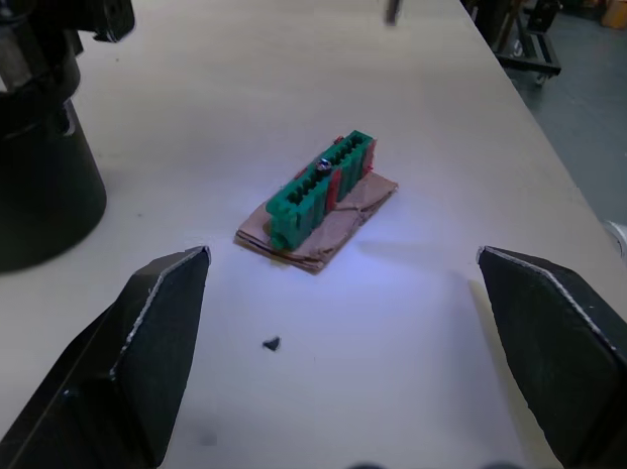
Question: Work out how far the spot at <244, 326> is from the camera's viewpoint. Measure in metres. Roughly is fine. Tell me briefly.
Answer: 0.10 m.

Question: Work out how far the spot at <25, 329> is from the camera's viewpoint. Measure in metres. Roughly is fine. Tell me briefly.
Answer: 0.09 m.

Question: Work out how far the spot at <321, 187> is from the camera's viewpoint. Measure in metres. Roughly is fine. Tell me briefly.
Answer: 0.11 m.

